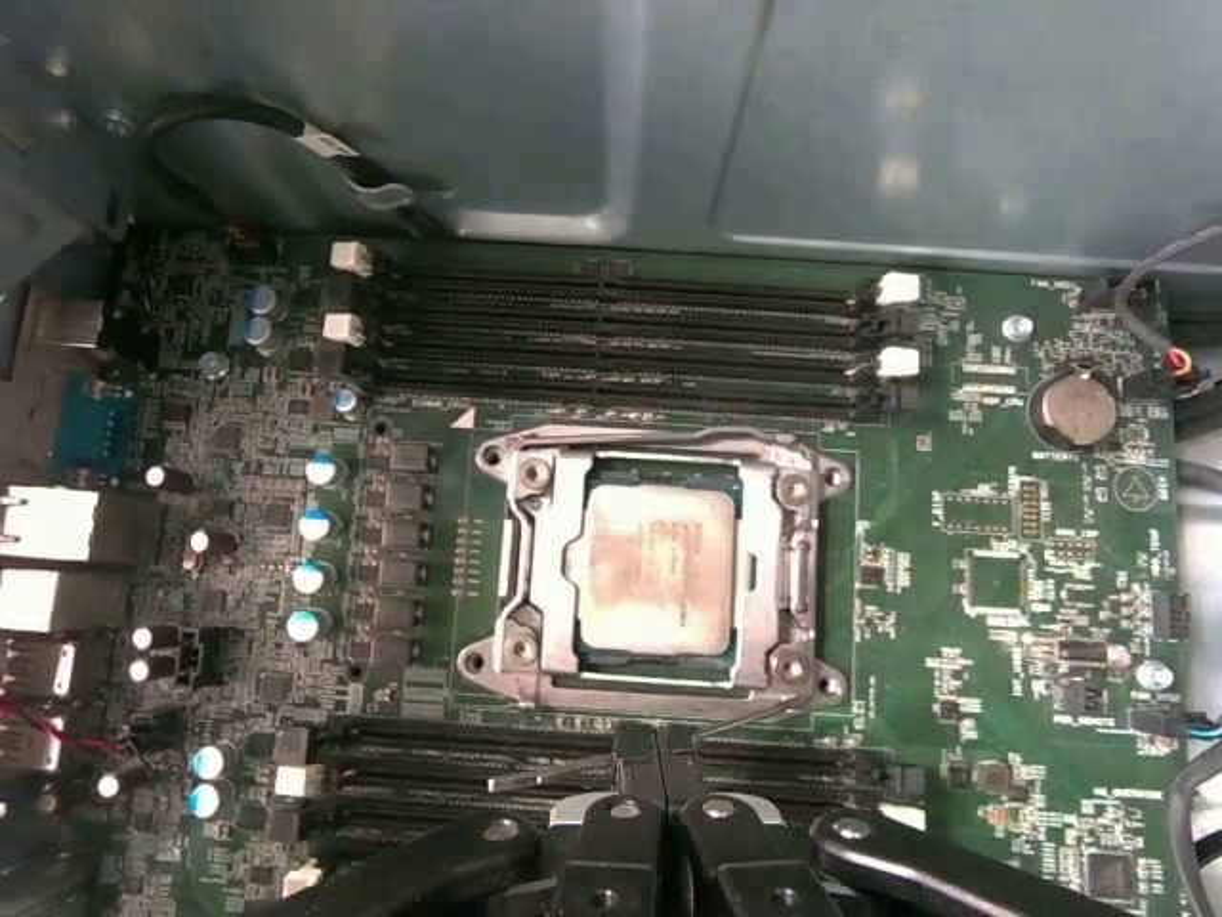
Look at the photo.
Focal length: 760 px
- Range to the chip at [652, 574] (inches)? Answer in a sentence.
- Seen from the camera, the chip at [652, 574] lies at a depth of 7.8 in.
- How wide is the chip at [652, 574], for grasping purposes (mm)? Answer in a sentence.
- The real width of the chip at [652, 574] is roughly 42 mm.
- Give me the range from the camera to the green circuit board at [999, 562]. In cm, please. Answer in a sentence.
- Seen from the camera, the green circuit board at [999, 562] lies at a depth of 20.6 cm.
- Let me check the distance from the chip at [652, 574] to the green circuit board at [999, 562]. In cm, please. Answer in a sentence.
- The Euclidean distance from the chip at [652, 574] to the green circuit board at [999, 562] measures 9.6 cm.
